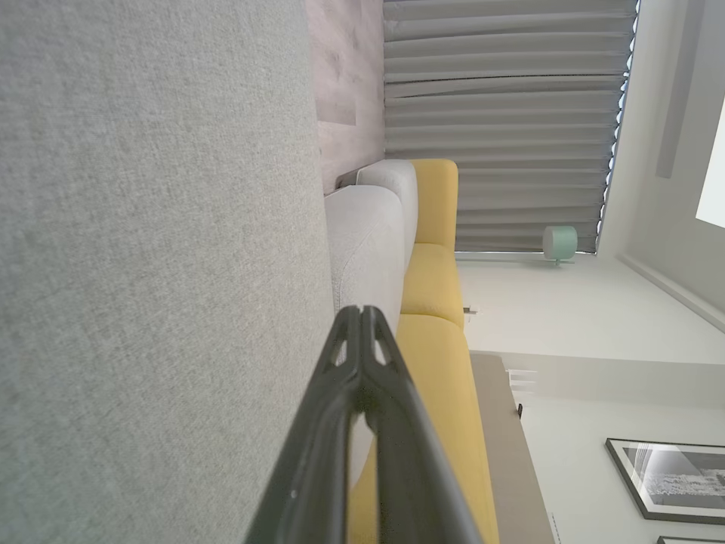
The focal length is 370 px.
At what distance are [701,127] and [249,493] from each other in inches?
141.84

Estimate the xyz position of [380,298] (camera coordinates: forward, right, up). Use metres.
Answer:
(0.875, 0.041, -0.064)

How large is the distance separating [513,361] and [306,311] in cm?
194.9

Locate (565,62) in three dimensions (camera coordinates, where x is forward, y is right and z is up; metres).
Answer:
(3.083, 1.675, 1.735)

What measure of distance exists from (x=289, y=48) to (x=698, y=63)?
367.2cm

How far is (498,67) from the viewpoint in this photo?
317.6 cm

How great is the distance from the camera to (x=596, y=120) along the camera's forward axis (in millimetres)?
3191

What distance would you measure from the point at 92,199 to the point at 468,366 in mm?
1514

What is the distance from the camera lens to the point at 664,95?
301.2 cm

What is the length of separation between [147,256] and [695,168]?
3.57 meters

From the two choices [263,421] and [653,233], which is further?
[653,233]

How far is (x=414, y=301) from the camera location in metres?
1.87

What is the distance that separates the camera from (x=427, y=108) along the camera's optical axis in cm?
337.1

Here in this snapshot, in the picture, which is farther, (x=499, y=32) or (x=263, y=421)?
(x=499, y=32)

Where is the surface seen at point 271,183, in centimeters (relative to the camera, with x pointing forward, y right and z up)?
(23.6, -5.8, 5.6)

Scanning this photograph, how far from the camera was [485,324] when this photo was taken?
7.528ft

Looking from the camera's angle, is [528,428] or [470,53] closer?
[528,428]

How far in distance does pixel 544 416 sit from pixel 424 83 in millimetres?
2828

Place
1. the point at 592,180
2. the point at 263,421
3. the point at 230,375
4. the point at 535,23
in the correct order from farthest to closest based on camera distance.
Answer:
1. the point at 592,180
2. the point at 535,23
3. the point at 263,421
4. the point at 230,375

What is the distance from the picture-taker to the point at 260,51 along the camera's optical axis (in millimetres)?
227

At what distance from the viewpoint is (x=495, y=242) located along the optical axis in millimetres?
3678

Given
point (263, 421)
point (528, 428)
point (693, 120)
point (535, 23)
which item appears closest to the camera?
point (263, 421)

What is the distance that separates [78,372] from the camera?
4.30 inches
